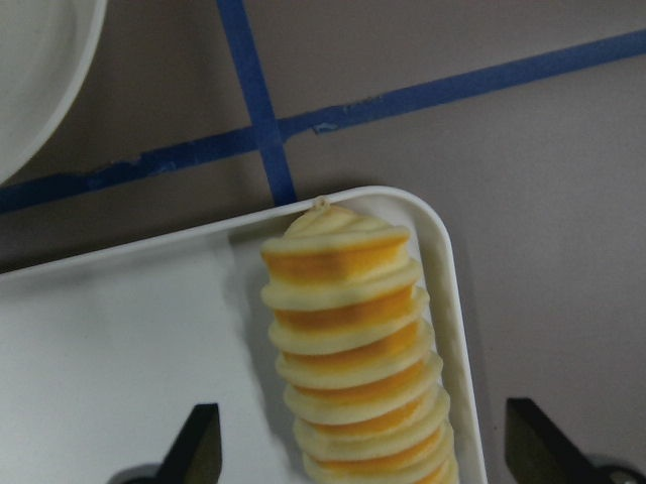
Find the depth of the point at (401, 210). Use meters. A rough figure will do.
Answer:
0.20 meters
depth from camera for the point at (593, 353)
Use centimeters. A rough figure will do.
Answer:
23 centimeters
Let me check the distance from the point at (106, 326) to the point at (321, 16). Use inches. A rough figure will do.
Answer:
6 inches
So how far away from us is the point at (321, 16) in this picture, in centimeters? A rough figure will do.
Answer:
18 centimeters
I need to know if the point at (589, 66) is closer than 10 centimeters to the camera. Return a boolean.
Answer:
false
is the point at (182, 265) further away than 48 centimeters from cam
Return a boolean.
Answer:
false
